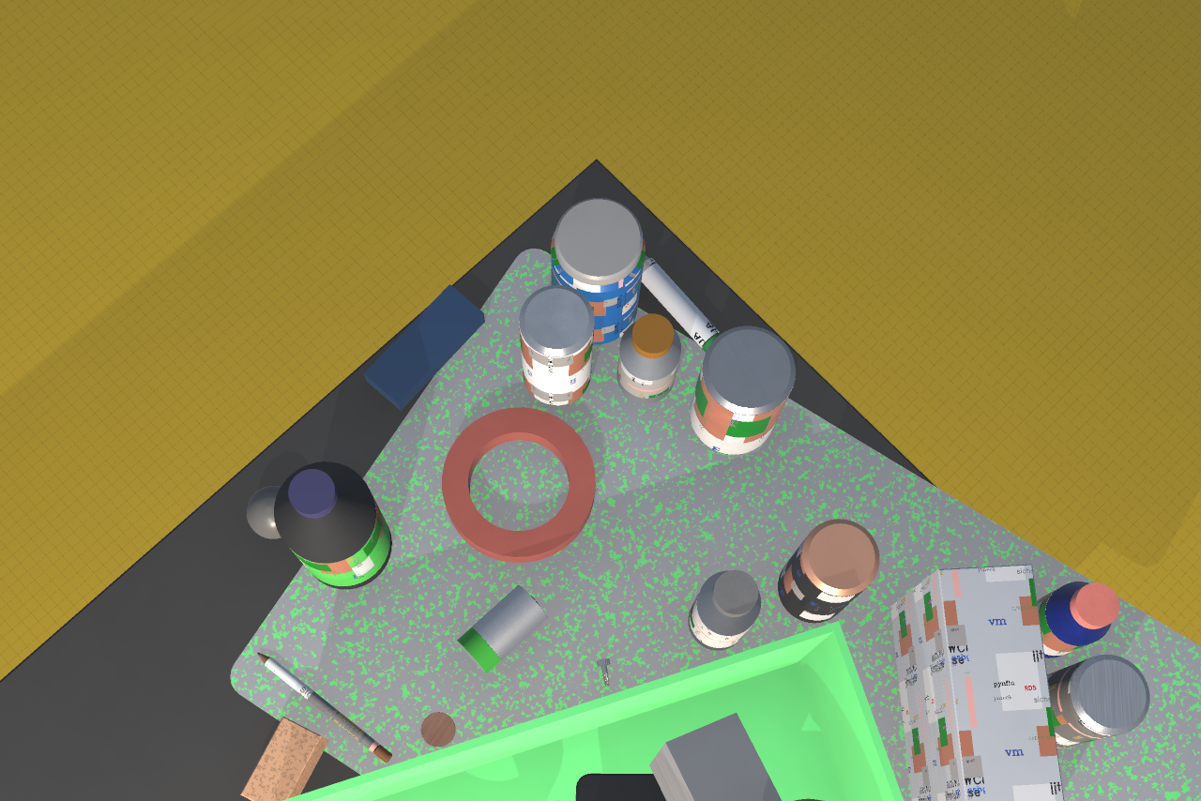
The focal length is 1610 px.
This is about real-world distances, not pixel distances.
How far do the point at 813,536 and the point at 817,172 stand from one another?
3.788 feet

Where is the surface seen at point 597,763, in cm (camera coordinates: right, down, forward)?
(-0.2, 26.4, 117.3)

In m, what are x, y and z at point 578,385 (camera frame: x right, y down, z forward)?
(-0.017, -0.012, 1.212)

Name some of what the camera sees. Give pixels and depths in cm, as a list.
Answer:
- bottle (1075, 616): 110.4 cm

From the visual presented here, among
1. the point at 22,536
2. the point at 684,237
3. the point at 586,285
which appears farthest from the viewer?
the point at 684,237

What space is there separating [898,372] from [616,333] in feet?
3.022

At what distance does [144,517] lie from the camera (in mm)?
2012

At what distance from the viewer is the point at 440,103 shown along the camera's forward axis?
2.178 metres

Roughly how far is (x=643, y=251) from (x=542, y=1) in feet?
3.827

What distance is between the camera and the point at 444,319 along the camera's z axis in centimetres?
124.6

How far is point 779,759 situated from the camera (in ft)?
3.862

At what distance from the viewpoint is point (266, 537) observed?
3.929ft

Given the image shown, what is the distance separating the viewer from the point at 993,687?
103.9 centimetres

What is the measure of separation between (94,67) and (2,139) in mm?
156

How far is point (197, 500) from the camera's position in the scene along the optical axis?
2.019m

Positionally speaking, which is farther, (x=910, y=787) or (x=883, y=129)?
(x=883, y=129)

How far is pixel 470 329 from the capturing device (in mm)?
1250

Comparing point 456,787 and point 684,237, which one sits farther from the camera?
point 684,237
